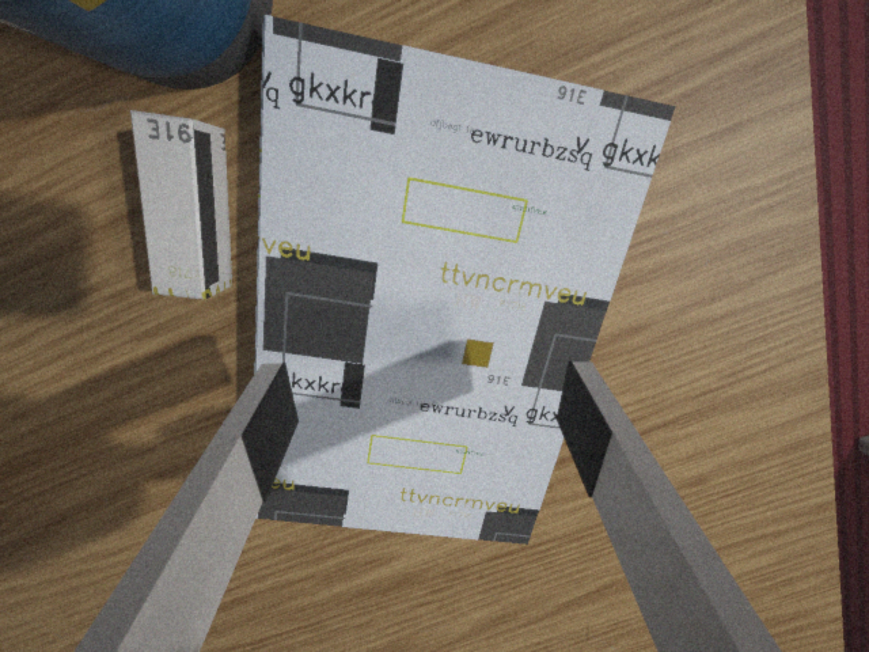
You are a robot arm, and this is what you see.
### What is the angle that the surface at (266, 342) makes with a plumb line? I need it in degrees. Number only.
90

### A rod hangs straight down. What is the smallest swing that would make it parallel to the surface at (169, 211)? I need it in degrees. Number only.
90

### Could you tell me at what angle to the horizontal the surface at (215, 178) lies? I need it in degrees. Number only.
90

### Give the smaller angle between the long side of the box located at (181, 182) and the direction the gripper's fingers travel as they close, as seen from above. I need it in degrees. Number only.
83

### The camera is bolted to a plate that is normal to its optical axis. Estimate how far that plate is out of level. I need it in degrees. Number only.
20

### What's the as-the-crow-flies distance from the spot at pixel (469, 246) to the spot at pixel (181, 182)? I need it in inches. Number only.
3.7

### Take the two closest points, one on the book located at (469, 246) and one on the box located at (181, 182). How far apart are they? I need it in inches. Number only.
0.6

